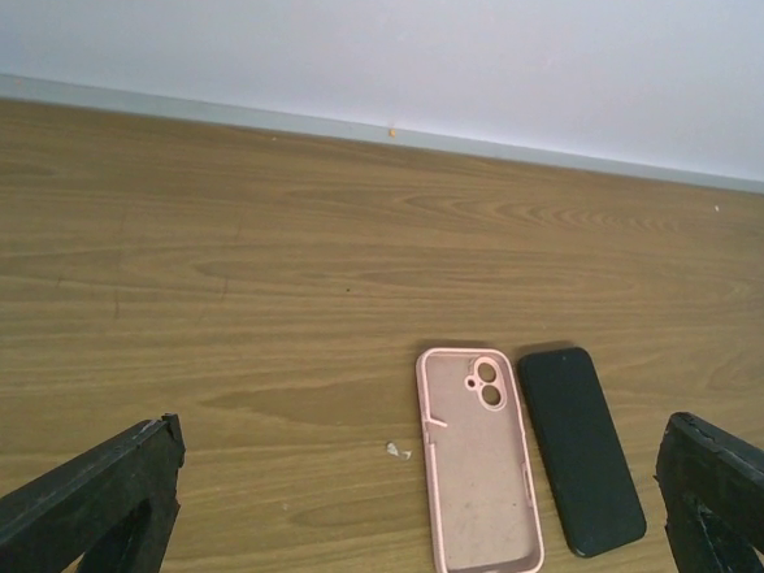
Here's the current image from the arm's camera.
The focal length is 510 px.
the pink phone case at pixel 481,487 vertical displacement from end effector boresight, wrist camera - 21.3 cm down
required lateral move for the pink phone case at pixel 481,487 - Right
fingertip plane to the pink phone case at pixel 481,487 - 17.6 cm
